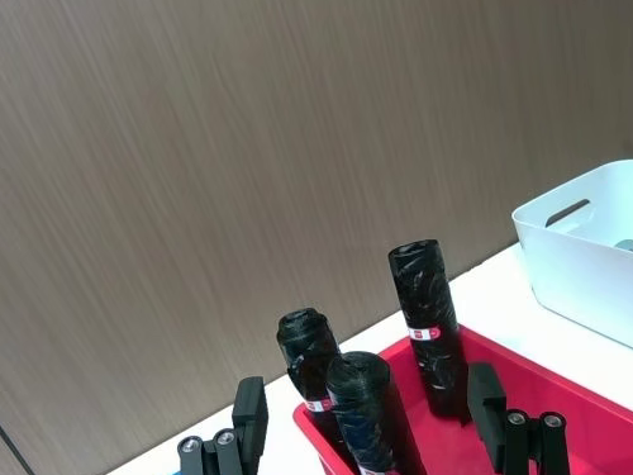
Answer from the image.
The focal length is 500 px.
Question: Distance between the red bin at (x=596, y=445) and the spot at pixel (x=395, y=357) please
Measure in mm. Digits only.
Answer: 179

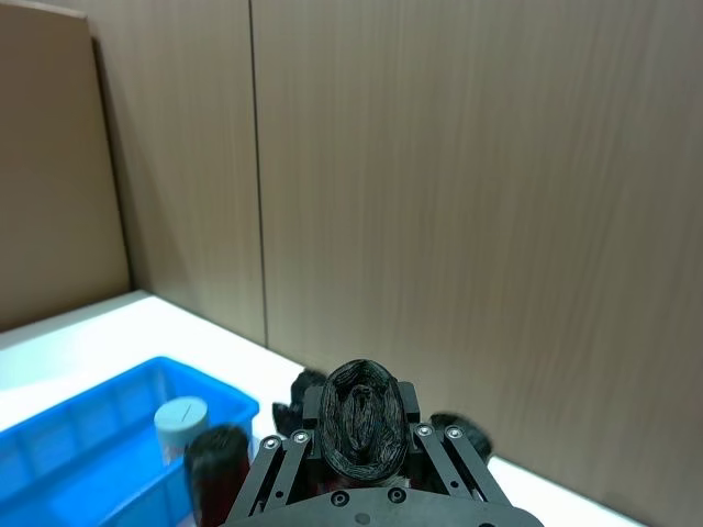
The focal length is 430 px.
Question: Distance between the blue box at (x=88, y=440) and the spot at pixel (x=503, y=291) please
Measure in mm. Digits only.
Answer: 478

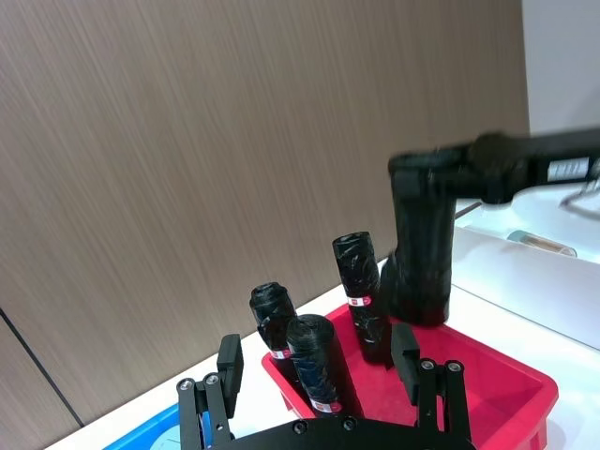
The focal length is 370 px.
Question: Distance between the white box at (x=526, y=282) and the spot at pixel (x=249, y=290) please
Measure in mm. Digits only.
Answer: 384

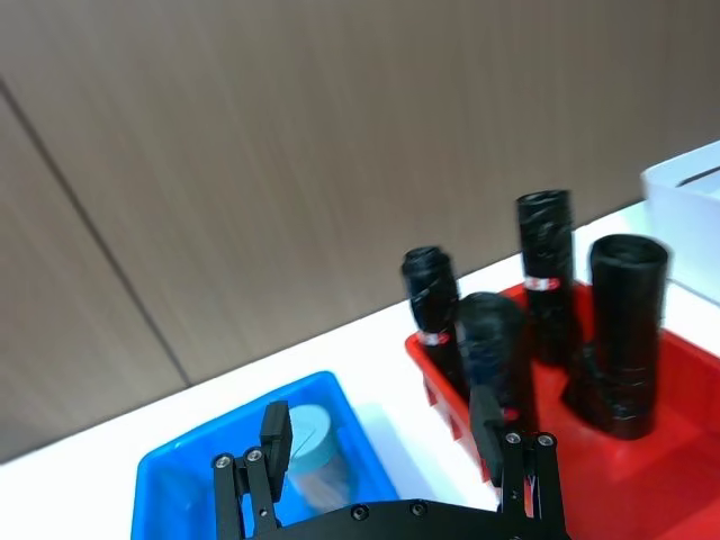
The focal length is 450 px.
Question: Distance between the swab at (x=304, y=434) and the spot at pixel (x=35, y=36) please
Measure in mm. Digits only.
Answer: 401

